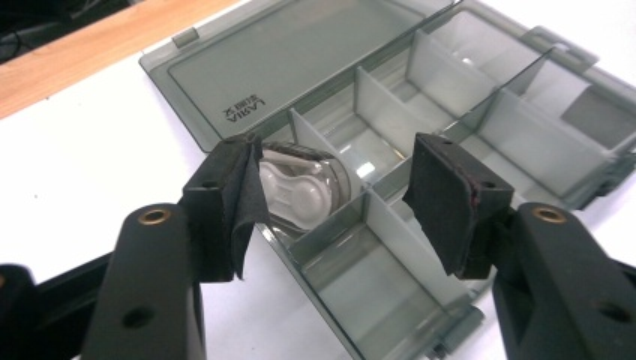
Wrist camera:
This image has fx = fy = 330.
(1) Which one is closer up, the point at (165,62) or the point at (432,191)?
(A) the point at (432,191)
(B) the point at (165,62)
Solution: (A)
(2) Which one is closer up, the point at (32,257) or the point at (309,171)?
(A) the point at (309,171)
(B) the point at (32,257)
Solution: (A)
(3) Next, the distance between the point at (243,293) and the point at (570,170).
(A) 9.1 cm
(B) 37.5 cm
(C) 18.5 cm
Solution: (C)
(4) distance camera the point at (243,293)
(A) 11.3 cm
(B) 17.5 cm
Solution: (B)
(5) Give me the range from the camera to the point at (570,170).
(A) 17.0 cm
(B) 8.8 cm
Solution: (A)
